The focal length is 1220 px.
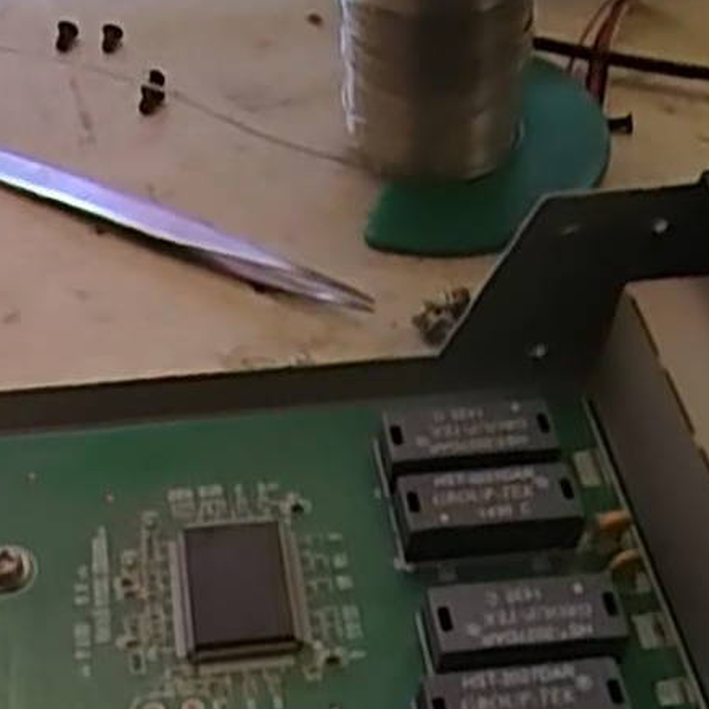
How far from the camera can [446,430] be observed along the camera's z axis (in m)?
0.181

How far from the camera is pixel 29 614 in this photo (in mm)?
166

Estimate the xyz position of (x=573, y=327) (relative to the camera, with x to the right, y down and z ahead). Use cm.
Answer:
(3.5, -0.4, 20.2)

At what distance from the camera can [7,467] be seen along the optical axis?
0.186 metres

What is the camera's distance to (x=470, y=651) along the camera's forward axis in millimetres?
157

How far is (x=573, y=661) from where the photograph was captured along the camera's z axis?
157 mm

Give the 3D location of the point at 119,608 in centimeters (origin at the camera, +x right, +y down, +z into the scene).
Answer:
(-3.3, 3.5, 16.7)

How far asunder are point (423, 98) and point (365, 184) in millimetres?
22

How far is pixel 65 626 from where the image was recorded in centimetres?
16.5

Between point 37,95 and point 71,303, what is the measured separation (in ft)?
0.201

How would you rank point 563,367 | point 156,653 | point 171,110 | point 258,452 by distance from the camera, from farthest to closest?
point 171,110 > point 563,367 > point 258,452 > point 156,653

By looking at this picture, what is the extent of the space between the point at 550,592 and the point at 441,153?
100 millimetres

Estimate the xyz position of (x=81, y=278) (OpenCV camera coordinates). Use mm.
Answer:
(-50, -14, 220)

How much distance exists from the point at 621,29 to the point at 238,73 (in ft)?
0.286

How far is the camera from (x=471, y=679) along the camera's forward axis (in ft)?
0.506

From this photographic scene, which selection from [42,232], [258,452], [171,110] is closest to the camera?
[258,452]

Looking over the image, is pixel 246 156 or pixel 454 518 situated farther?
pixel 246 156

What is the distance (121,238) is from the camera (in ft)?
0.746

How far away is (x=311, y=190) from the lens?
240 mm

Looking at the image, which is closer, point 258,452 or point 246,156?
point 258,452

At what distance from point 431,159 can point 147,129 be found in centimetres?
6.2

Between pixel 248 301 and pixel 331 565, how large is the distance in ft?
0.204
